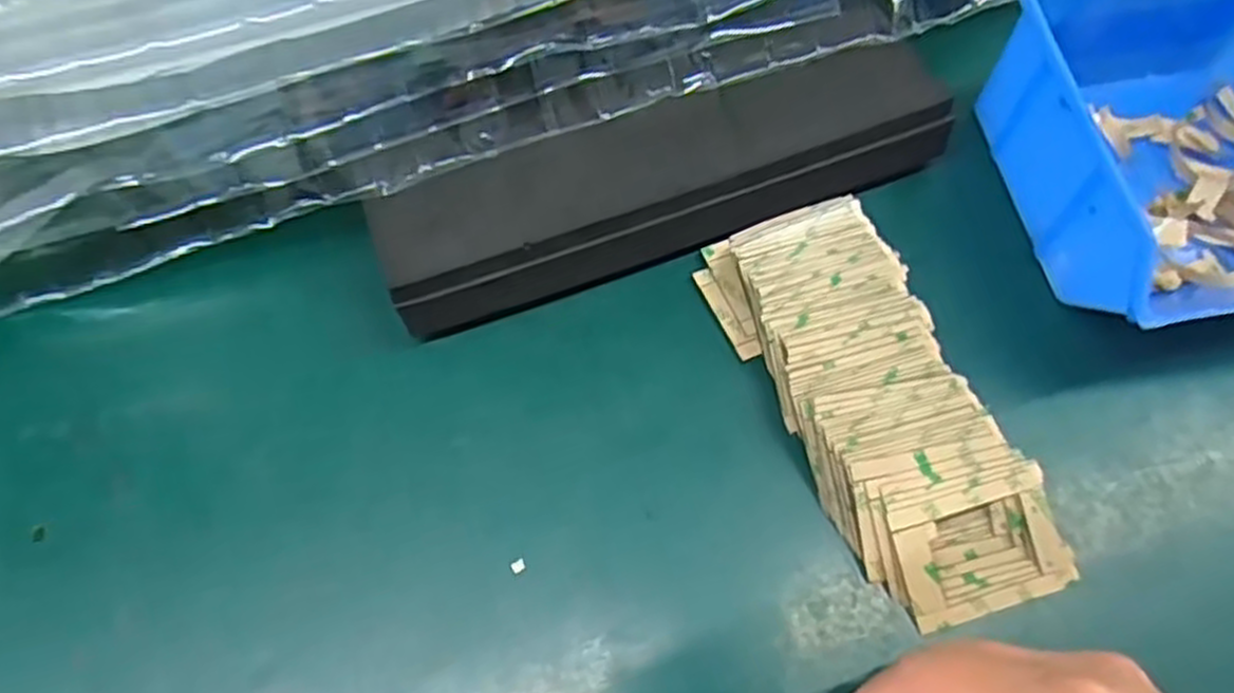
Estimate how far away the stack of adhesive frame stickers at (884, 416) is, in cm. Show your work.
Edge pixels: (762, 222), (1009, 608)
Real size: about 15.7 cm
Size in pixels = sqrt((1009 - 762)^2 + (608 - 222)^2) = 458 px
Focal length: about 810 px
Depth = focal length * real size / size in pixels = 810 * 15.7 / 458 = 27.8 cm
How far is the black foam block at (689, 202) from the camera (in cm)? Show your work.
Edge pixels: (383, 277), (940, 82)
Real size: about 22.3 cm
Size in pixels = sqrt((940 - 383)^2 + (277 - 82)^2) = 590 px
Depth = focal length * real size / size in pixels = 810 * 22.3 / 590 = 30.6 cm
